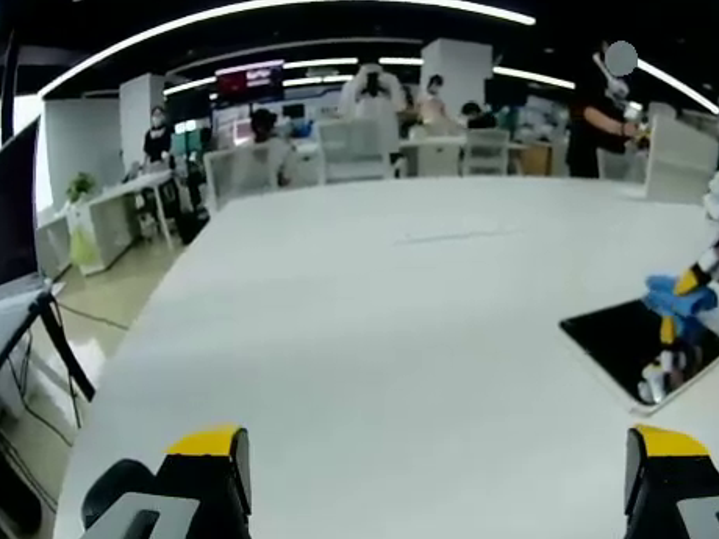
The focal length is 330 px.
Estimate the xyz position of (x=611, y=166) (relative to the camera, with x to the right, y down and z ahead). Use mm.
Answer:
(1282, -573, 1305)

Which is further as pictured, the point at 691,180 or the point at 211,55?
the point at 211,55

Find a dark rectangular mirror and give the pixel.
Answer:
(633,346)

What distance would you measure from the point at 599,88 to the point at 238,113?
3.532 m

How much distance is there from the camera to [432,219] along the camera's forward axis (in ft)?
2.406

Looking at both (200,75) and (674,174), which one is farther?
(200,75)

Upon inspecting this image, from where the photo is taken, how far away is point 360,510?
0.614 ft

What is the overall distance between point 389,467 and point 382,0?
522.4 cm

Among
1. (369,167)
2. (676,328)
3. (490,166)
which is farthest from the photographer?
(490,166)

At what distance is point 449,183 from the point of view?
42.77 inches

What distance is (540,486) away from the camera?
0.175 metres

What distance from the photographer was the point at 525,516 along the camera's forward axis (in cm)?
15.7

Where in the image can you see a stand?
(58, 339)

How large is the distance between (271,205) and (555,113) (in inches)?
224.95

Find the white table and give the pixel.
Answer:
(380, 341)

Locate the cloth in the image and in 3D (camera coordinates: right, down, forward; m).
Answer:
[671, 294], at (0.433, 0.031, 0.313)

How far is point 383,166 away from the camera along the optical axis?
2029 millimetres

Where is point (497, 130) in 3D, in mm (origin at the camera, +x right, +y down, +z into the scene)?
(1321, -1421, 2910)

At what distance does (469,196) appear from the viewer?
36.41 inches

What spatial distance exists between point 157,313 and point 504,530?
533 millimetres

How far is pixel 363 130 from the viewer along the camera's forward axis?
1947 millimetres
